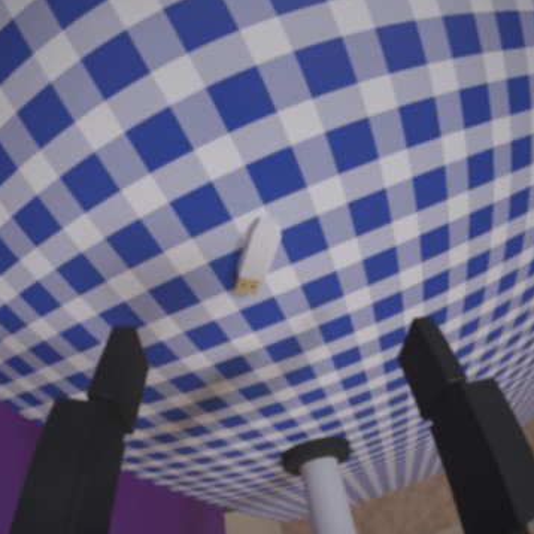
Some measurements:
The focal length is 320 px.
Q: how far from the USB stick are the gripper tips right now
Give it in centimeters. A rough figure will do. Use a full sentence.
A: The separation between the fingertips and the USB stick measures 6 cm.
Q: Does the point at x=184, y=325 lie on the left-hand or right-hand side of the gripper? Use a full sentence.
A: To bring the tool in line with the point at x=184, y=325, nudge it left.
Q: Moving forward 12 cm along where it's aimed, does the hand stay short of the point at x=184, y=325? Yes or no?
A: No.
